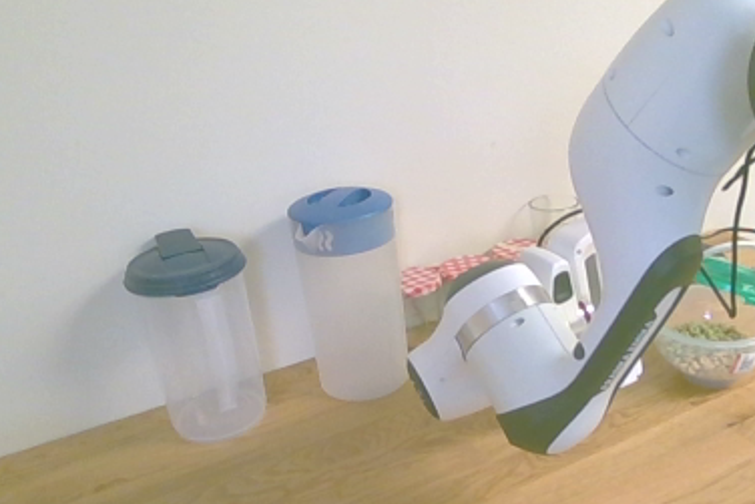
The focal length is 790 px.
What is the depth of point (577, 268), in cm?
79.5
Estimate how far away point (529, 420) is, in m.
0.658
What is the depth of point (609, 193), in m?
0.530
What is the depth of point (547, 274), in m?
0.790
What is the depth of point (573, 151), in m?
0.546
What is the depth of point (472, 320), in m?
0.694
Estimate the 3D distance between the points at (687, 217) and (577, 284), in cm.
26.5
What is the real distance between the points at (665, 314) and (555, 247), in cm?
23.9
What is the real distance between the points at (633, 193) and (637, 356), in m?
0.158
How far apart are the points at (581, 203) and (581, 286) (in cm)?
25.7
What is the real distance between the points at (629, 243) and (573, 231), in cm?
27.5
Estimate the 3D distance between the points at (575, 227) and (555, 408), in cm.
24.1
